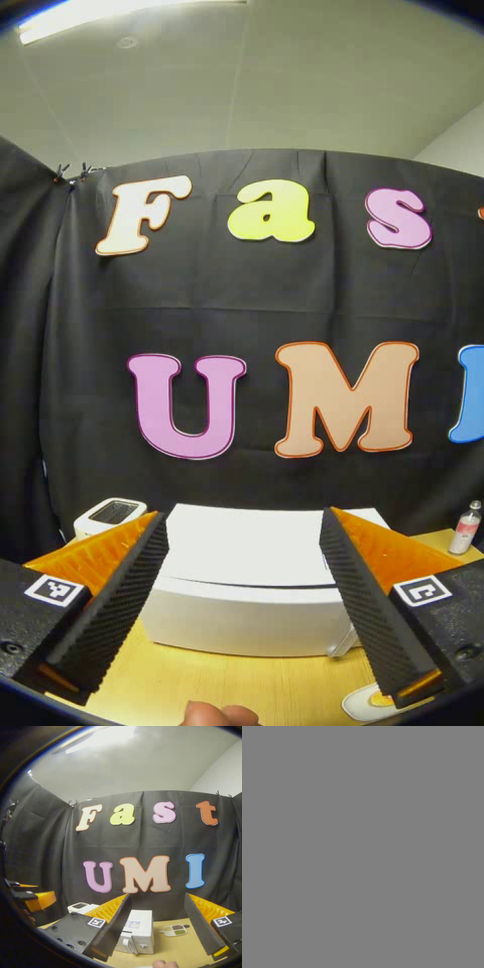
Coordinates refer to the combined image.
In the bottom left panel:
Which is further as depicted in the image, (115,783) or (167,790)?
(115,783)

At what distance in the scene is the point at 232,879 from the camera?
0.51 meters

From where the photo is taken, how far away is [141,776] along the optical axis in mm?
1820

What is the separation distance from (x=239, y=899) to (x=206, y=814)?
95.2 cm

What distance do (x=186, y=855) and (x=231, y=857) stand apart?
460mm

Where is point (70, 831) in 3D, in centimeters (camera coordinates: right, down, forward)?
(-52.2, -17.0, 98.7)

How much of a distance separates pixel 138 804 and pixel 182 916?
1192 mm

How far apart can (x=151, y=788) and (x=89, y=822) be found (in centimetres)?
205.6

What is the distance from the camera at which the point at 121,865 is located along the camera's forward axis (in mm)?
826

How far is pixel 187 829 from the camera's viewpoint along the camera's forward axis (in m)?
0.73

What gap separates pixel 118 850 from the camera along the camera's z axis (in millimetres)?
852

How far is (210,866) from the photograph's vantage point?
2.038 ft

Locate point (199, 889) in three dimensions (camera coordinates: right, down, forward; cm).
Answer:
(59.2, 40.2, 62.0)

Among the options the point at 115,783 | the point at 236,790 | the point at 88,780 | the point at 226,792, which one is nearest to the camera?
the point at 236,790

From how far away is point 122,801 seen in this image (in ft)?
3.14

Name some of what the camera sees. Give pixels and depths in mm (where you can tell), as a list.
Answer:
- food tray [174,930]: 477 mm
- white microwave [138,931]

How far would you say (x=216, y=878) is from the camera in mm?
569

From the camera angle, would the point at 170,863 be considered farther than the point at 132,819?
No
